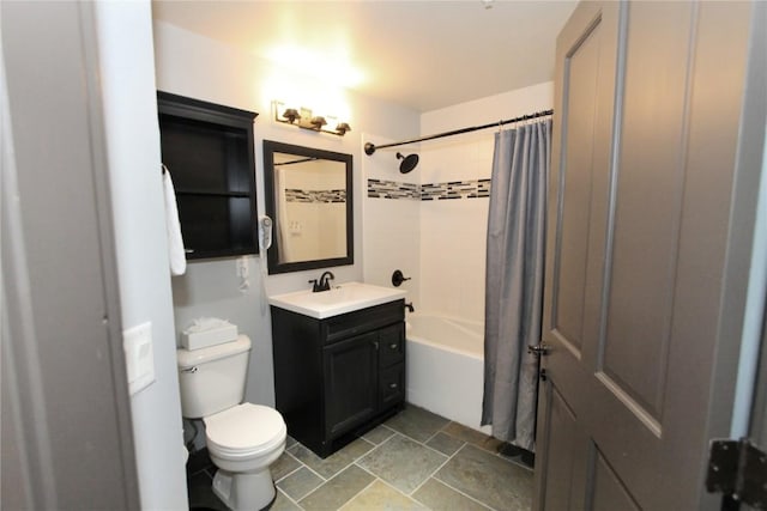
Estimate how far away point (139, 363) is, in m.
0.80
